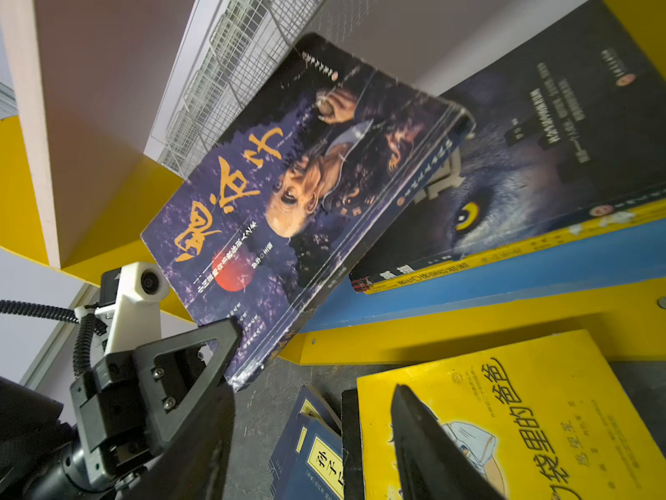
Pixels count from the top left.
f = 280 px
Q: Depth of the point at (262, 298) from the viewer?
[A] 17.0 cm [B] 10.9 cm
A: [A]
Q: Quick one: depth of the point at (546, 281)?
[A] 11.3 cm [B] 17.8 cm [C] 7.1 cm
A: [B]
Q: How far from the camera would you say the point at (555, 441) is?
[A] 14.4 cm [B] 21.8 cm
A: [B]
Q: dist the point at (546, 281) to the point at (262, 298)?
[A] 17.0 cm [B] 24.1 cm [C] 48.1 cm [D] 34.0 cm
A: [A]
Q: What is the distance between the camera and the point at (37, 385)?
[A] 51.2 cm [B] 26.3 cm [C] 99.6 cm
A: [A]
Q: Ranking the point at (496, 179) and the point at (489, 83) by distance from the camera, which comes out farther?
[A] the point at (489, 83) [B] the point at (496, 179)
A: [A]
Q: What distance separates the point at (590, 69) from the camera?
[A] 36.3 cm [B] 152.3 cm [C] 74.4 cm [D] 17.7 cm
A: [D]
